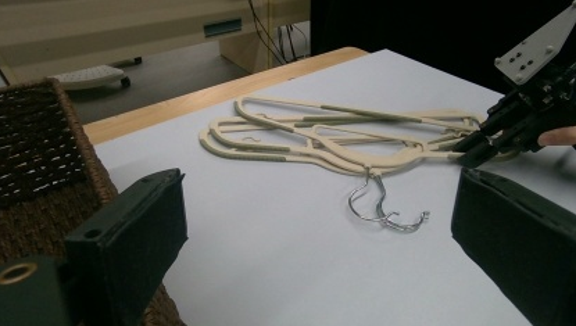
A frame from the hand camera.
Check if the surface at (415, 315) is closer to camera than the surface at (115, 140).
yes

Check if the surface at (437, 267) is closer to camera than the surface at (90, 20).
yes

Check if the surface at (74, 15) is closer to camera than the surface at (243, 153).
no

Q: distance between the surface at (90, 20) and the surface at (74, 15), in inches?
Measured point to point, the surface at (90, 20) and the surface at (74, 15) are 2.1 inches apart.

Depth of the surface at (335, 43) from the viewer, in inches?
By my estimate, the surface at (335, 43) is 59.6 inches from the camera.

